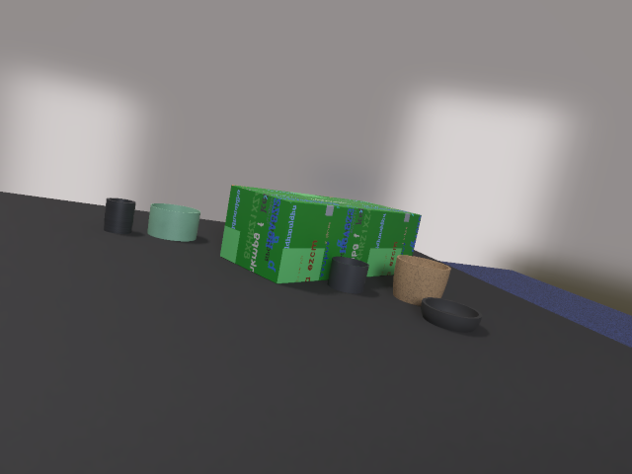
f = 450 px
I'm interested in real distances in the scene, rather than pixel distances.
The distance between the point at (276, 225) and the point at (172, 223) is 17.1 centimetres.
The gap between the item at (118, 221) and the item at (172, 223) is 1.8 centimetres.
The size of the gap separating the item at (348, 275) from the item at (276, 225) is 0.6 centimetres.
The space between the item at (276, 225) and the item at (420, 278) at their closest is 5.0 centimetres.
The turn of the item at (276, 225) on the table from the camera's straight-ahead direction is 43°.
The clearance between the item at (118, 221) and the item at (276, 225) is 12.4 centimetres.
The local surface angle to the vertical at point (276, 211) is 0°.
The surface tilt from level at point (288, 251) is 90°.
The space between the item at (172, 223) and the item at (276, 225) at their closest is 7.2 centimetres.
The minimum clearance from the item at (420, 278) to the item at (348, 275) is 3.0 centimetres.
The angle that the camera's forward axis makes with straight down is 81°.
